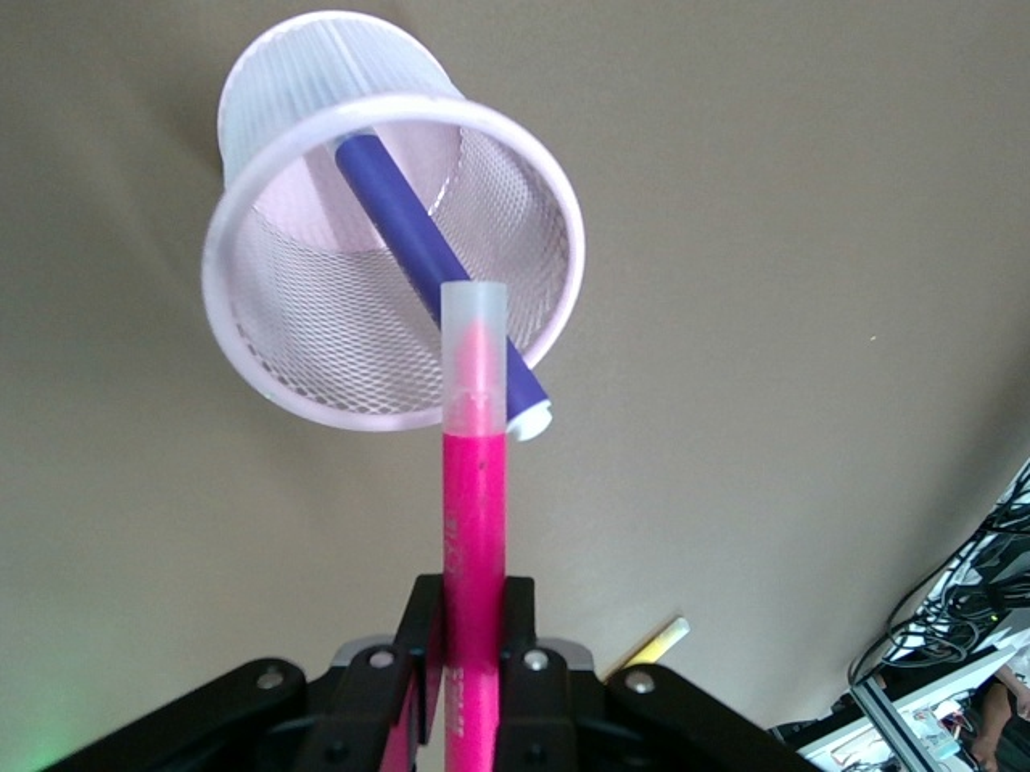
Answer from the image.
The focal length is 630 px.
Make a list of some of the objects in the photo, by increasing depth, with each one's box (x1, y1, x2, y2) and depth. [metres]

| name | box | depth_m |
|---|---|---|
| blue marker | [335, 133, 552, 441] | 0.172 |
| white mesh pen holder | [203, 11, 584, 431] | 0.196 |
| yellow marker | [604, 616, 690, 680] | 0.612 |

